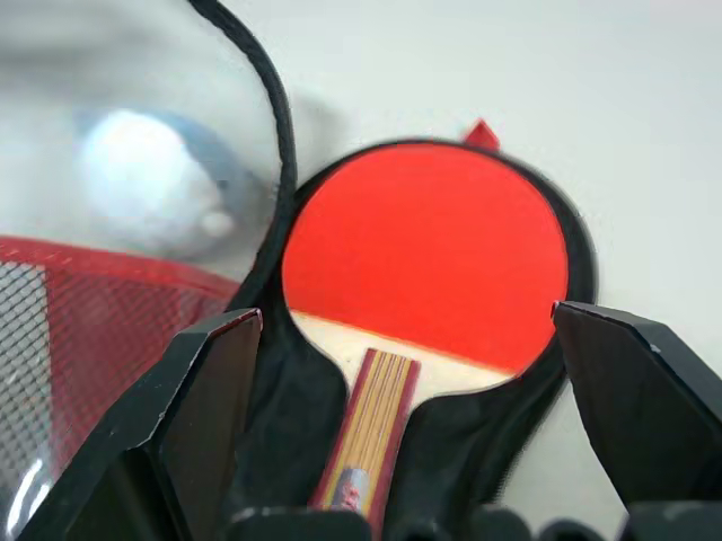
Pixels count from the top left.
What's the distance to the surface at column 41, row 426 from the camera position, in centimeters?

Roughly 18.5 cm.

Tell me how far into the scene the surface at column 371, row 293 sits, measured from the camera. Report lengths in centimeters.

Around 22.9 cm.

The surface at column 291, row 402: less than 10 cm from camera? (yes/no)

No.

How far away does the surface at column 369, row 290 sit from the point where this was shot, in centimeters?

Around 23.0 cm.

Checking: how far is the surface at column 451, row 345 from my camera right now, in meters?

0.213 m.

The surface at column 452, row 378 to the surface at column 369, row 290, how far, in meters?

They're about 0.060 m apart.

